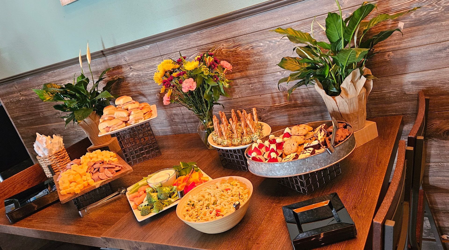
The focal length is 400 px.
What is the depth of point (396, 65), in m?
1.668
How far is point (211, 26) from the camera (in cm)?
197.6
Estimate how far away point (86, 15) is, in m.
2.353
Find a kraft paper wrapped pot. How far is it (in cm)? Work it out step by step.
Position in the image: (349, 99)
Edges: (341, 120), (363, 68)
Size in pixels = sqrt((363 - 341)^2 + (120 - 68)^2) = 56 px
Real size ≈ 21.8 cm
Distance from the camera = focal length * real size / size in pixels = 400 * 21.8 / 56 = 155.7 cm
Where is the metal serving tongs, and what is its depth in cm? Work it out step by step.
Position in the image: (102, 202)
Edges: (79, 213), (125, 189)
Size in pixels = sqrt((125 - 79)^2 + (213 - 189)^2) = 52 px
Real size ≈ 22.8 cm
Distance from the camera = focal length * real size / size in pixels = 400 * 22.8 / 52 = 175.4 cm
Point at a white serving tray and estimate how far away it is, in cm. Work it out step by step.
Position in the image: (152, 214)
Edges: (134, 213), (211, 179)
Size in pixels = sqrt((211 - 134)^2 + (213 - 179)^2) = 84 px
Real size ≈ 32.1 cm
Distance from the camera = focal length * real size / size in pixels = 400 * 32.1 / 84 = 152.9 cm
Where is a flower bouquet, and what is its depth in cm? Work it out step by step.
Position in the image: (195, 86)
Edges: (178, 59), (211, 148)
Size in pixels = sqrt((211 - 178)^2 + (148 - 59)^2) = 95 px
Real size ≈ 44.5 cm
Distance from the camera = focal length * real size / size in pixels = 400 * 44.5 / 95 = 187.4 cm
